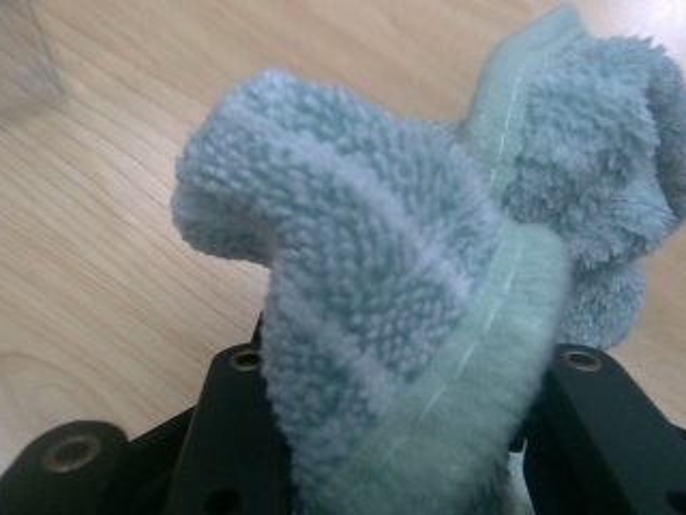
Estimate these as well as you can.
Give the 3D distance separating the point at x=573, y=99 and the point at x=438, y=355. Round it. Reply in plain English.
Best guess: 6 cm.
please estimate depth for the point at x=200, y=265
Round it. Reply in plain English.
Its depth is about 19 cm.
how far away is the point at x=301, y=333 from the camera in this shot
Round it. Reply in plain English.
Looks like 7 cm.
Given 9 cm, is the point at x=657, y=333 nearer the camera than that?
Nope.
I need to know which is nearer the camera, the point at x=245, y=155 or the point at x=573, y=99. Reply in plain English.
The point at x=245, y=155.
